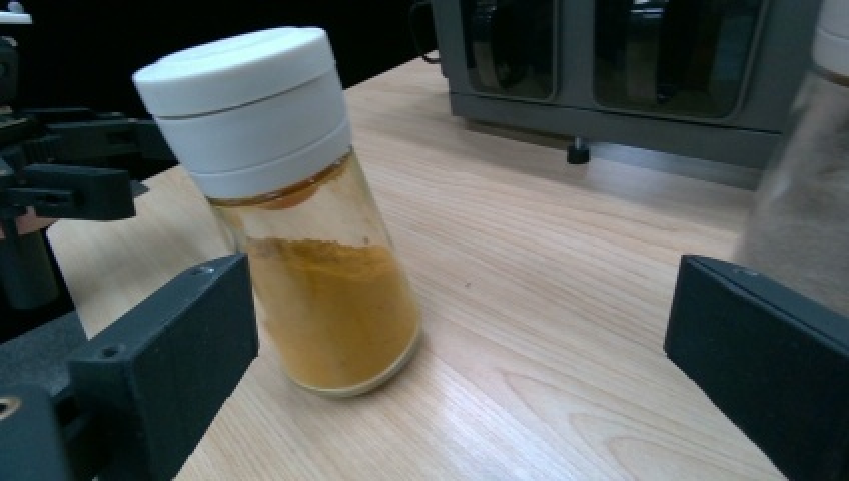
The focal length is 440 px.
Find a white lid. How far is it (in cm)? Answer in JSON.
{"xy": [243, 97], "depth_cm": 10.6}
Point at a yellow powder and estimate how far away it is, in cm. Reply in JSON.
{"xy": [335, 295], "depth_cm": 14.8}
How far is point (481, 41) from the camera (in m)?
0.27
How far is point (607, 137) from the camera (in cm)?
26.5
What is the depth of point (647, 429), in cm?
14.8
